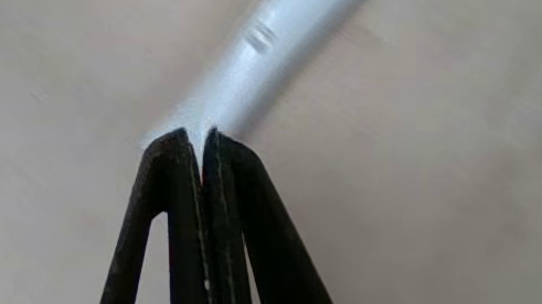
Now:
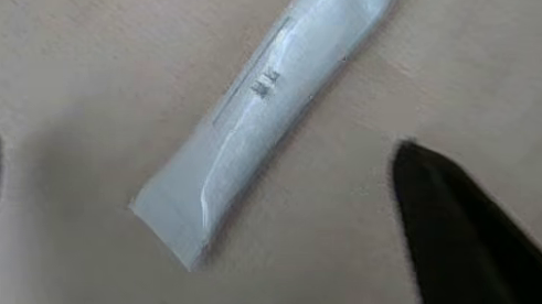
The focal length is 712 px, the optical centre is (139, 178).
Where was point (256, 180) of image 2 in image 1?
[251, 126]
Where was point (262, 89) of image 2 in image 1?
[259, 45]
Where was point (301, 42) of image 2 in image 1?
[292, 7]
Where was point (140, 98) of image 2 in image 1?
[153, 54]
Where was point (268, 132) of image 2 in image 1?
[262, 82]
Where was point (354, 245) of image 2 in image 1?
[334, 183]
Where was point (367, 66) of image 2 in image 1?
[348, 30]
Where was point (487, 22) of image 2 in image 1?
out of view
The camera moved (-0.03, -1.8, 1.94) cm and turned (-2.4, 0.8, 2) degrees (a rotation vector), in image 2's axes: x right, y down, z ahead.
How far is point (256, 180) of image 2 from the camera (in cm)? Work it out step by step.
Match in image 1: (251, 126)
Lens distortion: small
Without the rotation = (251, 126) rotated by (2.4, -0.8, -2) degrees = (239, 92)
Parallax in y = 92 - 180 = -88 px
Pixels from centre = 92 - 178 = -86 px
Depth = (focal length * move down - pixels from centre * move ahead) / parallax = (712 * (-1.8) - (-86) * 1.94) / (-88) = (-1281.6 - (-166.84)) / (-88) = -1114.76 / (-88) = 12.7 cm
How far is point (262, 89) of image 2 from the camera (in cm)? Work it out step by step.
Match in image 1: (259, 45)
Lens distortion: small
Without the rotation = (259, 45) rotated by (2.4, -0.8, -2) degrees = (245, 10)
Parallax in y = 10 - 89 = -79 px
Pixels from centre = 10 - 178 = -168 px
Depth = (focal length * move down - pixels from centre * move ahead) / parallax = (712 * (-1.8) - (-168) * 1.94) / (-79) = (-1281.6 - (-325.92)) / (-79) = -955.68 / (-79) = 12.1 cm
